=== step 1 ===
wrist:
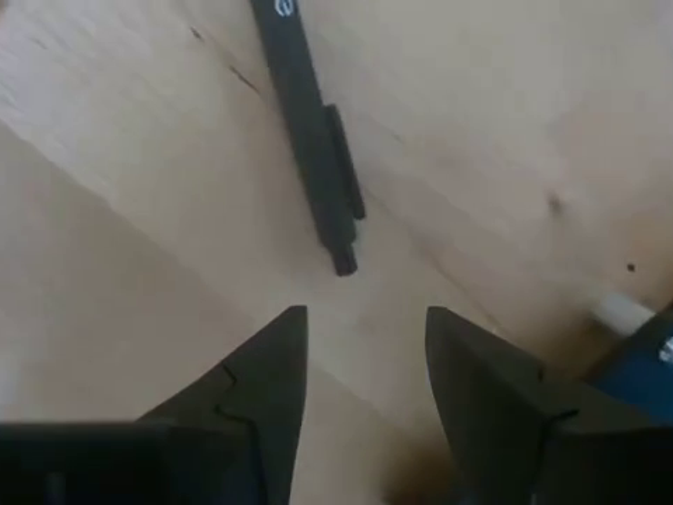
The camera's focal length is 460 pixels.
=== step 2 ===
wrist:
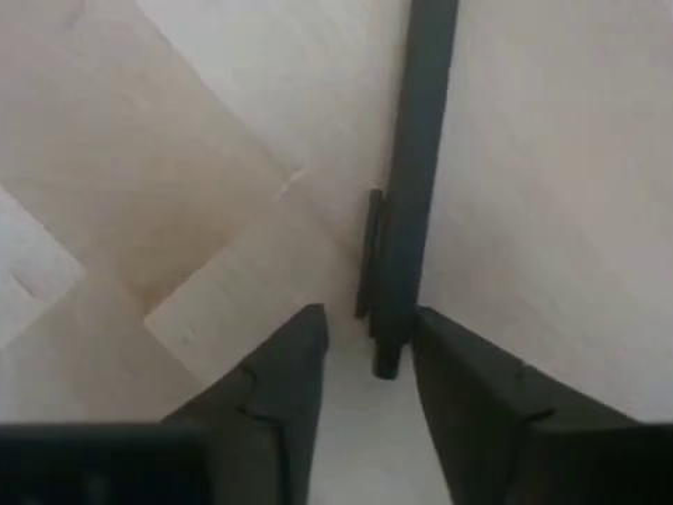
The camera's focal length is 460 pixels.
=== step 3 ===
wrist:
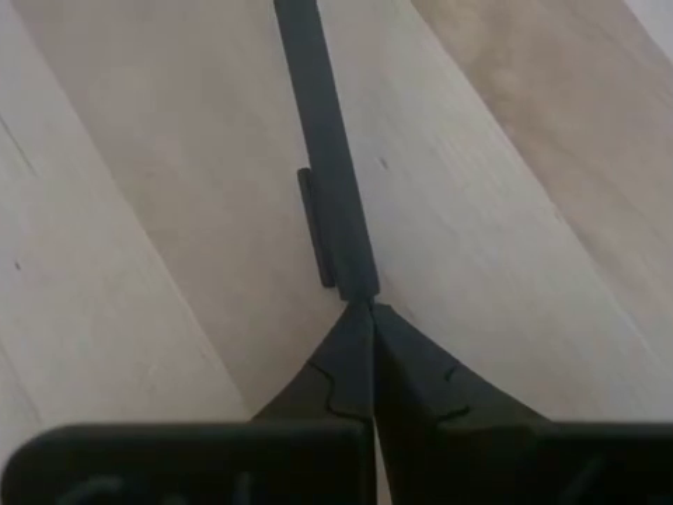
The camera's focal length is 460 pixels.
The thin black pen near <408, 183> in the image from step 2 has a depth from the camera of 9.8 cm.
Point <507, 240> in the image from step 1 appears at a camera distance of 13.1 cm.
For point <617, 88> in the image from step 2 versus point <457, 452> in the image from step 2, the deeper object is point <617, 88> in the image from step 2.
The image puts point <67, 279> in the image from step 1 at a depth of 11.8 cm.
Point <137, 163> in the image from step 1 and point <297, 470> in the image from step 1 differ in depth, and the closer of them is point <137, 163> in the image from step 1.
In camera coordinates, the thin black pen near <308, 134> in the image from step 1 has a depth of 11.1 cm.
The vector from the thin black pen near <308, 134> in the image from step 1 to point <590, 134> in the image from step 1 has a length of 7.8 cm.
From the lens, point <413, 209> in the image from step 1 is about 12.4 cm away.
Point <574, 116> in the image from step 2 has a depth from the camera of 10.2 cm.
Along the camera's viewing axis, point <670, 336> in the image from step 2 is 11.3 cm out.
